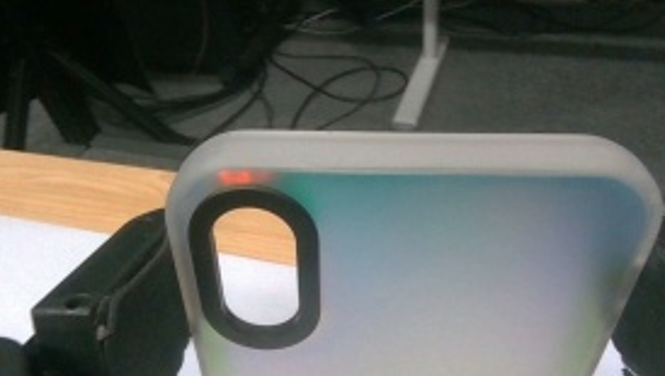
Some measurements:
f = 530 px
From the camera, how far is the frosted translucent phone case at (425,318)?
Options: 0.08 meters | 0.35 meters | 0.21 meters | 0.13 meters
0.08 meters

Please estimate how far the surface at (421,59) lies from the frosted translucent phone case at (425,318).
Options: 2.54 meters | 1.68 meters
1.68 meters

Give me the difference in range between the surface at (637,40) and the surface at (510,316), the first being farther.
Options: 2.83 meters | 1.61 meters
1.61 meters

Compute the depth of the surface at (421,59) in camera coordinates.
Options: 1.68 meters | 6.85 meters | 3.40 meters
1.68 meters

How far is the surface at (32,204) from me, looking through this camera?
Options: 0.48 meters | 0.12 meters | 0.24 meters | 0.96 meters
0.48 meters

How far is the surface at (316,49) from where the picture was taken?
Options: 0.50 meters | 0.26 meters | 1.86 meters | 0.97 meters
1.86 meters

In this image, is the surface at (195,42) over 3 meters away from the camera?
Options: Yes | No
No

